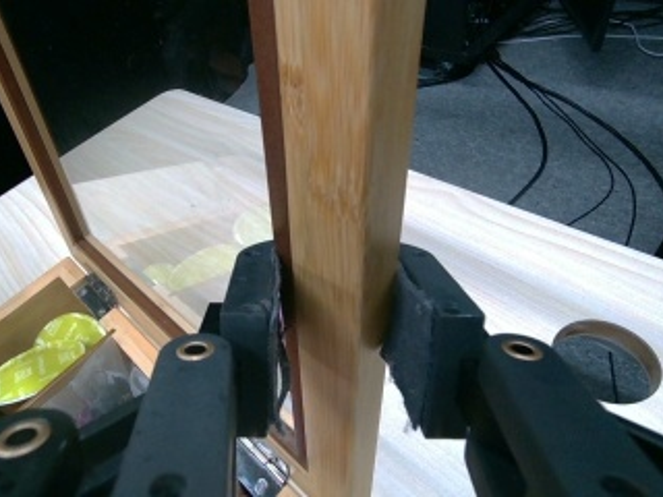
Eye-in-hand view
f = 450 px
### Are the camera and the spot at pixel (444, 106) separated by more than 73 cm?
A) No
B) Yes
B

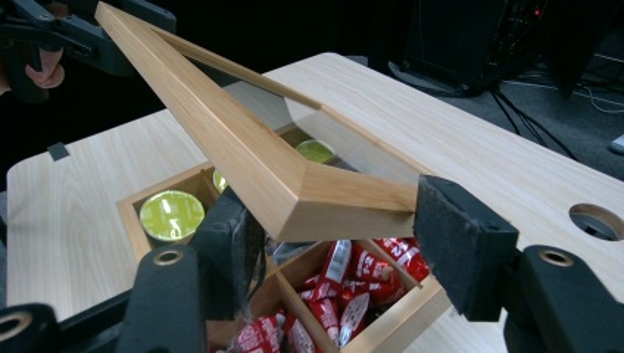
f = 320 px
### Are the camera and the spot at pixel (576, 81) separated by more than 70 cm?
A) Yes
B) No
A

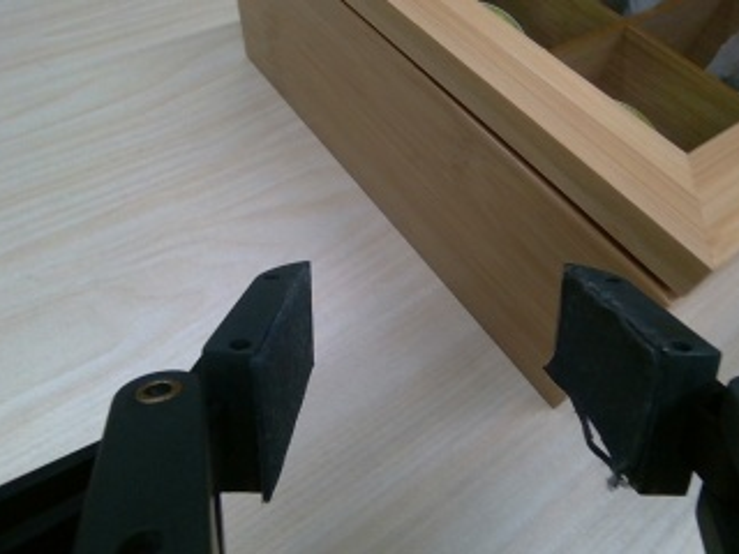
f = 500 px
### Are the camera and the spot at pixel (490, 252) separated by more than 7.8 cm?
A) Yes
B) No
A

